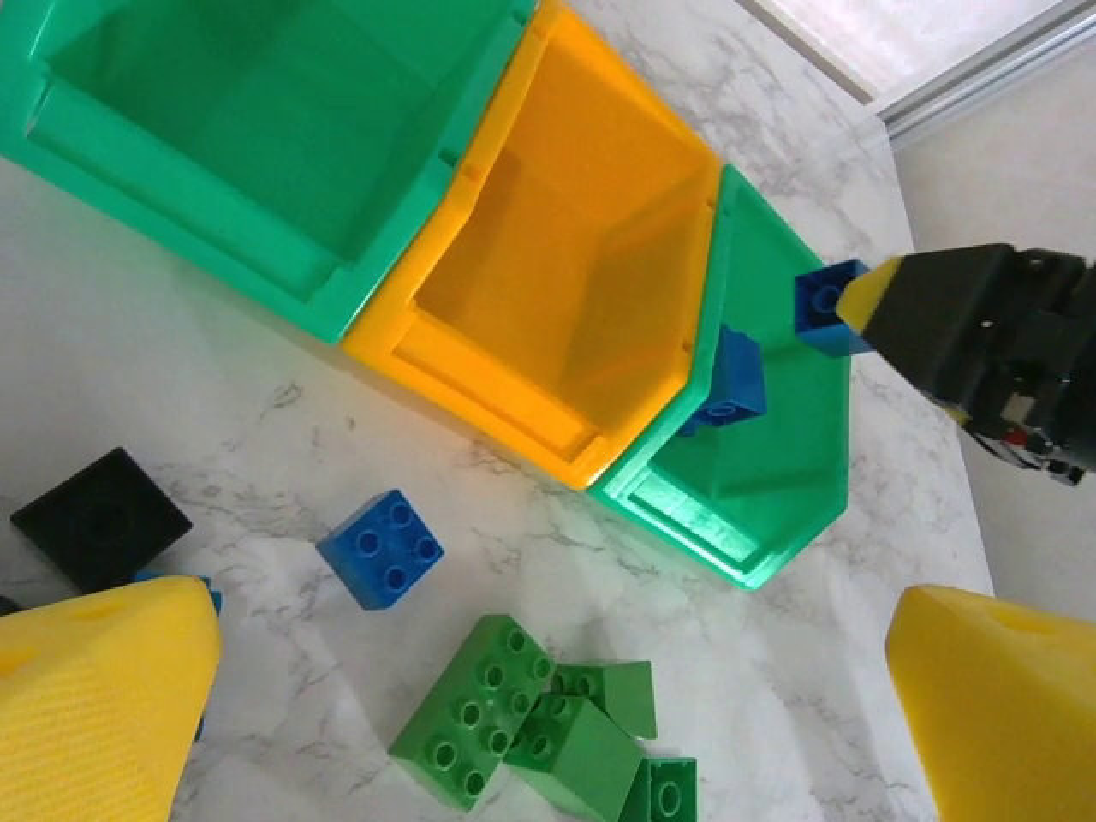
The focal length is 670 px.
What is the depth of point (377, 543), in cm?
23.5
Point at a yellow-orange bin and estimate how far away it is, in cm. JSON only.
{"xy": [538, 309], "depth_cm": 34.0}
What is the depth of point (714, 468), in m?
0.393
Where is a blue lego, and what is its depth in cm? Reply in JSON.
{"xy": [382, 548], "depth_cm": 23.8}
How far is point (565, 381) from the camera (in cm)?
33.6
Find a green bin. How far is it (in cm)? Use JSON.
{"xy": [283, 141], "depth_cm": 27.6}
